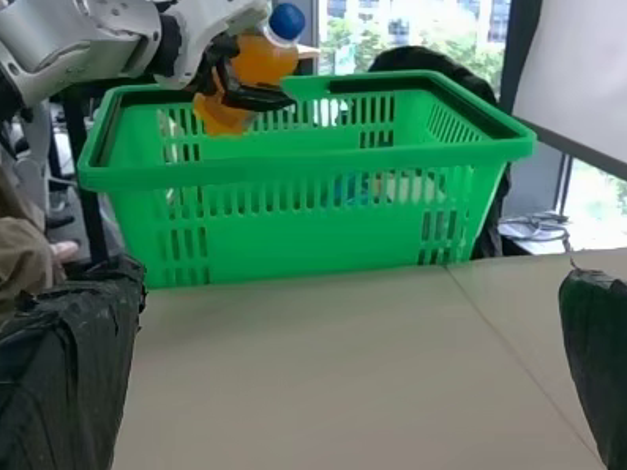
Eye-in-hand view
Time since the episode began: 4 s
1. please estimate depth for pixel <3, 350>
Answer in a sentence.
By my estimate, pixel <3, 350> is 67 millimetres from the camera.
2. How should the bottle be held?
Firmly, without squeezing too hard
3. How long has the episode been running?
4 seconds
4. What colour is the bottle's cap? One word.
Blue
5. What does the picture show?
A robot arm holds an orange bottle with a blue cap over a green plastic basket on a pale table.
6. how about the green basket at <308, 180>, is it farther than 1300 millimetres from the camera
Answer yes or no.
no
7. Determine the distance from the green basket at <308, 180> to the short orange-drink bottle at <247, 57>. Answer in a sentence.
The direct distance between the green basket at <308, 180> and the short orange-drink bottle at <247, 57> works out to 111 millimetres.
